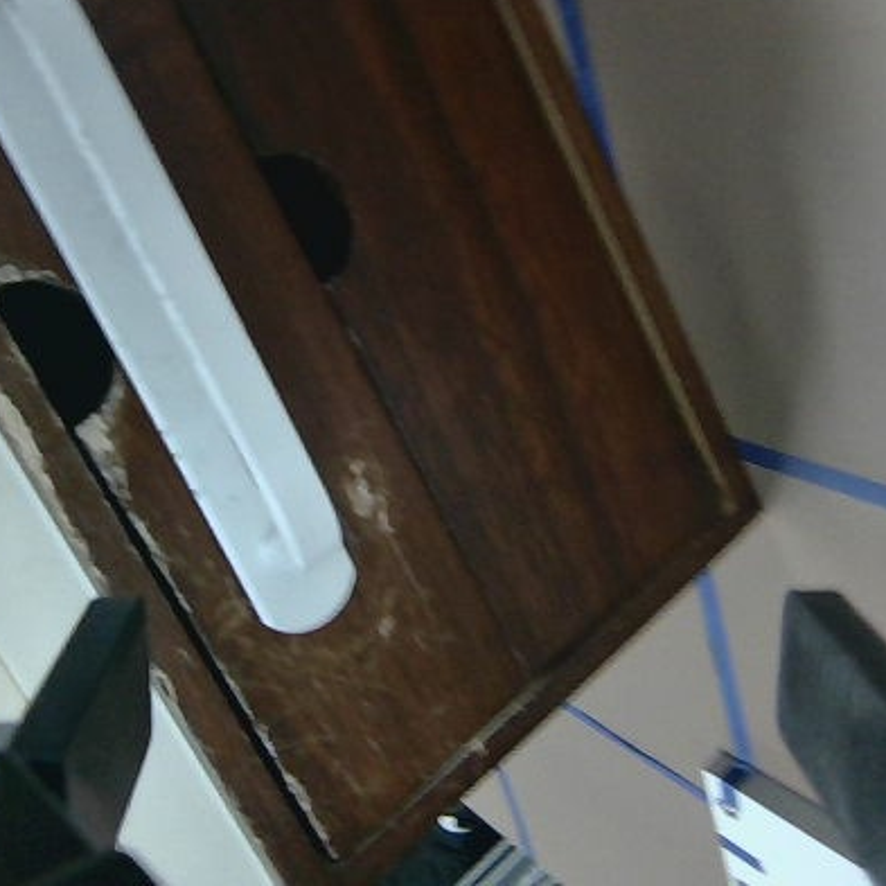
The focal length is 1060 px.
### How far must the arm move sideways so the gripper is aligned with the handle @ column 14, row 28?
Something like 95 millimeters left.

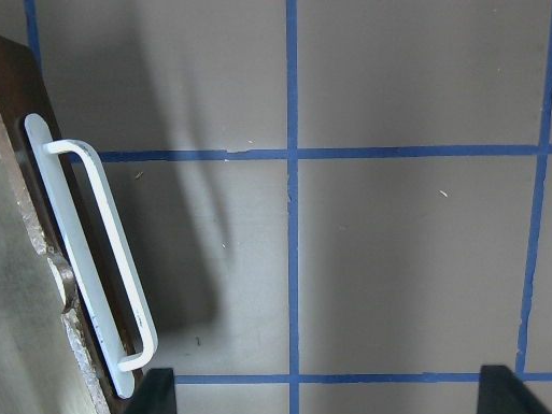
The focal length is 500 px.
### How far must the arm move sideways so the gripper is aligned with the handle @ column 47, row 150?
Something like 174 millimeters left.

